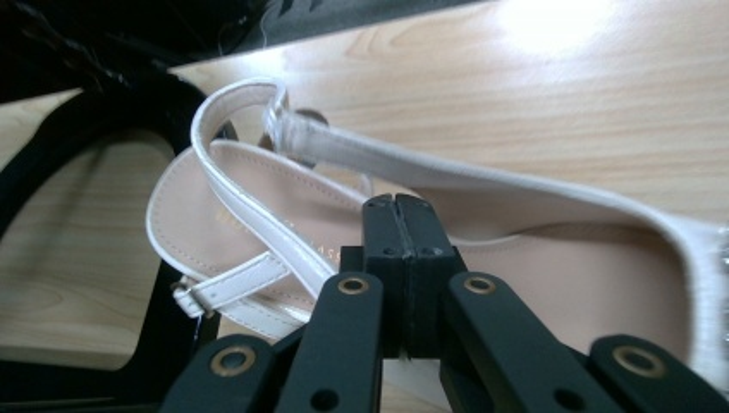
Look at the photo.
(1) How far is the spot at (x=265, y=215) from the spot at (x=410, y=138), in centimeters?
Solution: 9.2 centimeters.
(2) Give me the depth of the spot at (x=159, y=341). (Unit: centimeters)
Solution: 18.5 centimeters.
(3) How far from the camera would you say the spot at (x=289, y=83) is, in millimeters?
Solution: 245 millimeters.
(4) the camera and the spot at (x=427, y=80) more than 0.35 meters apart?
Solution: No.
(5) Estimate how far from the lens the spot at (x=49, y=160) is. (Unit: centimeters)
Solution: 29.9 centimeters.
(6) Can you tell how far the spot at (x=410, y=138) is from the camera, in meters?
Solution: 0.194 meters.
